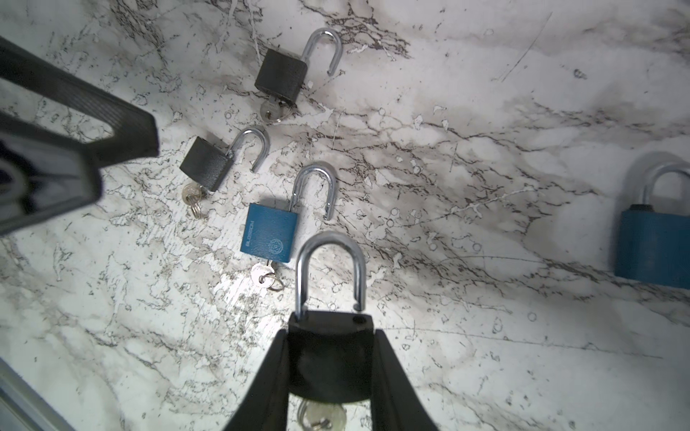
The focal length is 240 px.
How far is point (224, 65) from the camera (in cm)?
19.8
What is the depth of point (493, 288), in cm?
16.3
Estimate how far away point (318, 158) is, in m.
0.184
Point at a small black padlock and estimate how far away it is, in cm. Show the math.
Position in the image: (329, 338)
Edges: (290, 317), (371, 317)
Apparent size = 371 - 290 = 81 px
Real size ~ 3.0 cm
Distance from the camera = focal length * real size / apparent size = 240 * 3.0 / 81 = 8.9 cm
